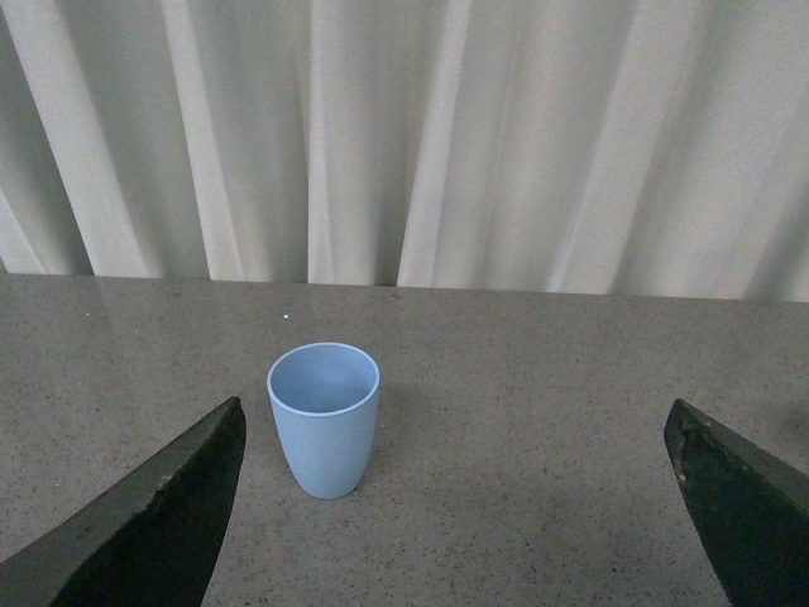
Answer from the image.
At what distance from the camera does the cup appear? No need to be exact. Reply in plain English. The distance between the camera and the cup comes out to 40 cm.
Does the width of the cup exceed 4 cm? Yes
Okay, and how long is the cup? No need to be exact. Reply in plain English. The object referred to as the cup is roughly 12 cm long.
